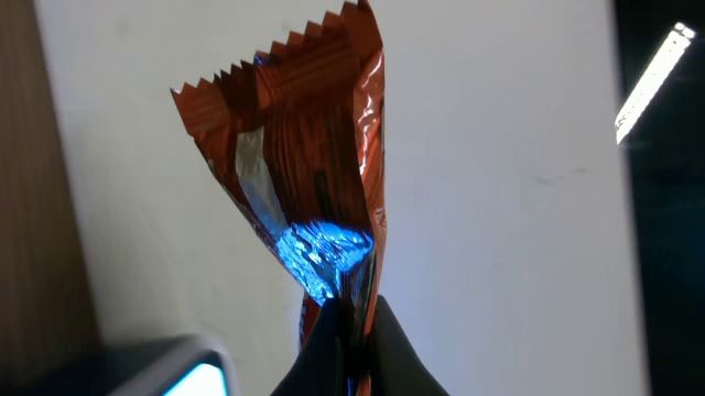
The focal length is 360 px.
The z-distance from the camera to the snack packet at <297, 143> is 0.072 m.
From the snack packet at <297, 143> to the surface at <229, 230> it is 0.156 m.
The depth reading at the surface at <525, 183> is 0.227 m.
